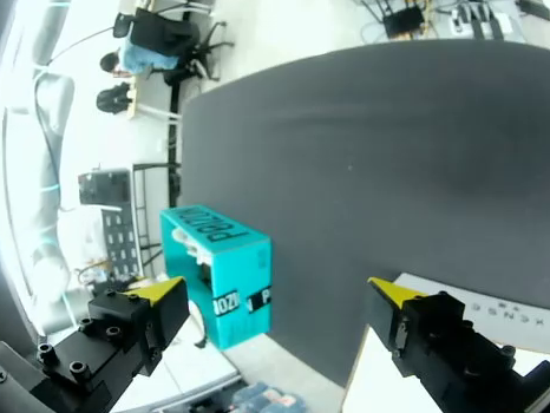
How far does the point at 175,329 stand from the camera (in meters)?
0.099

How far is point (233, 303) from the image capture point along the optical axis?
21.14 inches

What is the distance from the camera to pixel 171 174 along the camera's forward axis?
10.279 ft

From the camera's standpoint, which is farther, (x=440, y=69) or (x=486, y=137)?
(x=440, y=69)

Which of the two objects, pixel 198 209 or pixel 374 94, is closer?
pixel 374 94

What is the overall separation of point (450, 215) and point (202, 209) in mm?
698

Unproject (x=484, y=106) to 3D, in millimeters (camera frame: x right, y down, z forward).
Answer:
(272, -123, 218)

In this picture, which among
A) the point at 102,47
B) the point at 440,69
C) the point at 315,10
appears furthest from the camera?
the point at 102,47

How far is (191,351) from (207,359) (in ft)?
0.870

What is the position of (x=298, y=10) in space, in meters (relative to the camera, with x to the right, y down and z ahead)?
(0.151, -1.318, 1.292)

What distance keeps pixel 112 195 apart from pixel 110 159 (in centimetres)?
59.8

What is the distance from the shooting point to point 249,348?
2.337 meters

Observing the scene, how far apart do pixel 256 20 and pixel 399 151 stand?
1954 mm

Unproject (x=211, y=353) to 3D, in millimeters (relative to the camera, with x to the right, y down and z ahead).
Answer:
(-852, 2000, 2881)

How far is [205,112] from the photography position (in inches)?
30.50

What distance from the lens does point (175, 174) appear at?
10.248 feet

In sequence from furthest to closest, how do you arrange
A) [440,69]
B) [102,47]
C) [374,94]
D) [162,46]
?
[102,47] → [162,46] → [374,94] → [440,69]

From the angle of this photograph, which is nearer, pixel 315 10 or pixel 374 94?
pixel 374 94

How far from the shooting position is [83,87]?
82.50 inches

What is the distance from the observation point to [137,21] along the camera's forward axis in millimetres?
1349

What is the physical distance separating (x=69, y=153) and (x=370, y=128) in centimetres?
323.0

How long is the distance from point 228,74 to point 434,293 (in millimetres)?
2242

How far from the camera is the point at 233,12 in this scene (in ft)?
6.100
